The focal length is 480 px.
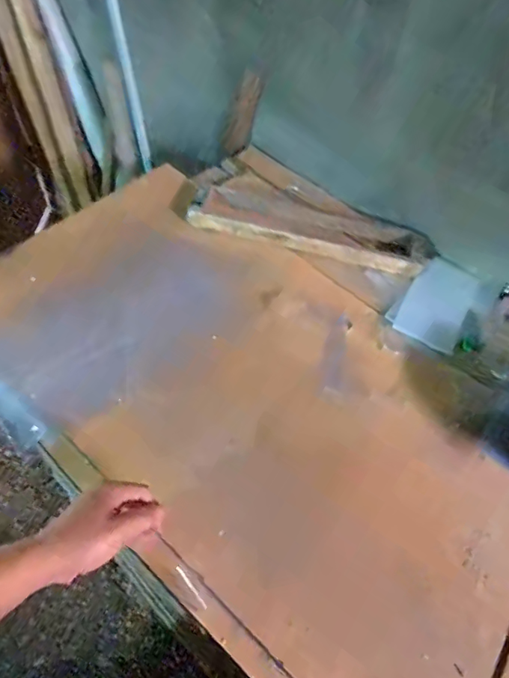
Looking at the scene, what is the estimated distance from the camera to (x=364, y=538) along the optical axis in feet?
2.098

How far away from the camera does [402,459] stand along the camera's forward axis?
2.222 feet

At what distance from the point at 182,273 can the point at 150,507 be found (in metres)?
0.418

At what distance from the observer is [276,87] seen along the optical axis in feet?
3.231

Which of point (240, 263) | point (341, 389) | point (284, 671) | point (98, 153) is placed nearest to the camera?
point (284, 671)

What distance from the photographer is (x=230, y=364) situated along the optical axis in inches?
29.21

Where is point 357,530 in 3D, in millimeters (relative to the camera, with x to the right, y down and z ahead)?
(136, 255, 648)

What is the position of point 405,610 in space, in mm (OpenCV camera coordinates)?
(179, 324, 581)

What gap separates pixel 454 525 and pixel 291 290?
42.8 centimetres

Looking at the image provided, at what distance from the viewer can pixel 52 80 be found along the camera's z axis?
1.435 metres

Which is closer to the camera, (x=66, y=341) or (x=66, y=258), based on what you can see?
(x=66, y=341)

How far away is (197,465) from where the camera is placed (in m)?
0.694

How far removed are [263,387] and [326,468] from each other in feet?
0.491

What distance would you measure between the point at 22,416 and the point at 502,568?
0.649m

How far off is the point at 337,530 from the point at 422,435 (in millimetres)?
179

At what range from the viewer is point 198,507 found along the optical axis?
0.672 m

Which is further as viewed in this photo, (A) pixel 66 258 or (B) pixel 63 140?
(B) pixel 63 140

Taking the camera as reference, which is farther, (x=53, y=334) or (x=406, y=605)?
(x=53, y=334)

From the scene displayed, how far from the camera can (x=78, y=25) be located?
4.246 feet

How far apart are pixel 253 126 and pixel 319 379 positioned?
61.1 centimetres

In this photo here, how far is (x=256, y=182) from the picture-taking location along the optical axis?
1.001 meters

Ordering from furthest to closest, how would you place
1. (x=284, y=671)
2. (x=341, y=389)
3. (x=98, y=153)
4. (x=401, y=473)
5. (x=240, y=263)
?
1. (x=98, y=153)
2. (x=240, y=263)
3. (x=341, y=389)
4. (x=401, y=473)
5. (x=284, y=671)

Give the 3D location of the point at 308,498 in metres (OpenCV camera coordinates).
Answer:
(0.074, 0.224, 0.678)
